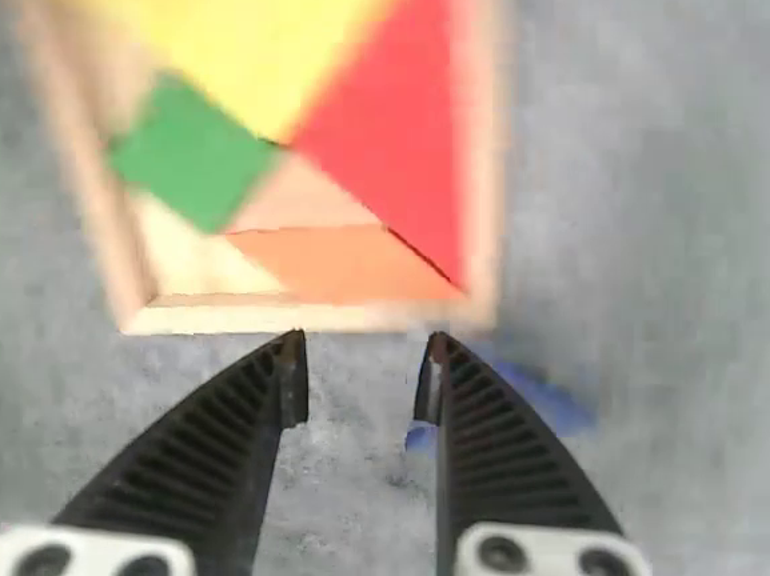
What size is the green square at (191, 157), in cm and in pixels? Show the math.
True size: about 3.5 cm
Opposite edges: (140, 121), (246, 195)
Size in pixels = sqrt((246 - 140)^2 + (195 - 121)^2) = 129 px
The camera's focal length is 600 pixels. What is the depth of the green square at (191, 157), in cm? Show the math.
Depth = focal length * true size / size in pixels = 600 * 3.5 / 129 = 16.3 cm
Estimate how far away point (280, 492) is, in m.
0.245
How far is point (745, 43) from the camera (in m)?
0.166
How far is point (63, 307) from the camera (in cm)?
20.4
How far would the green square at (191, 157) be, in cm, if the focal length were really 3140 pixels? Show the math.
Depth = focal length * true size / size in pixels = 3140 * 3.5 / 129 = 85.2 cm
